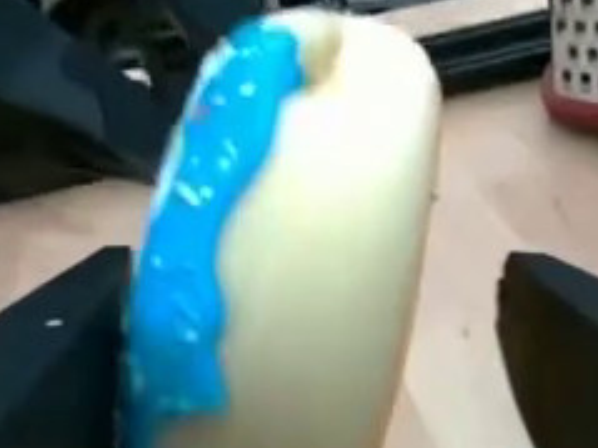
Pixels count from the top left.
> How far does the camera sit from pixel (231, 131), in inches?
3.3 inches
> How far back from the lens is pixel (218, 138), in inches?
3.3 inches
> How big is the depth gap between pixel (519, 81) and pixel (286, 244), in inches?
20.3 inches
> Tell me the distance between pixel (218, 138) and pixel (286, 244). (Unit: inches)
0.5 inches
